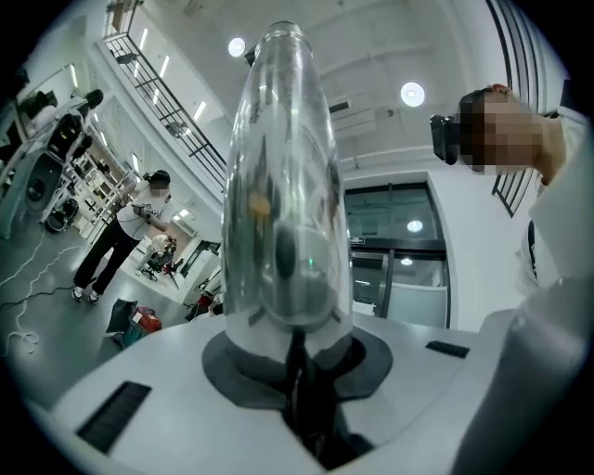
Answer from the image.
Depth of pixel column 204, row 276 from the viewer? Answer in cm.
Answer: 372 centimeters, roughly.
Checking: how far is pixel column 217, row 136 from my camera right now? Answer in cm.
Answer: It's about 351 centimeters away.
the depth at pixel column 358, row 234? Answer in cm.
Answer: Approximately 312 centimeters.
Compute the depth of pixel column 367, row 283 in camera coordinates. Answer in cm.
Answer: Around 223 centimeters.
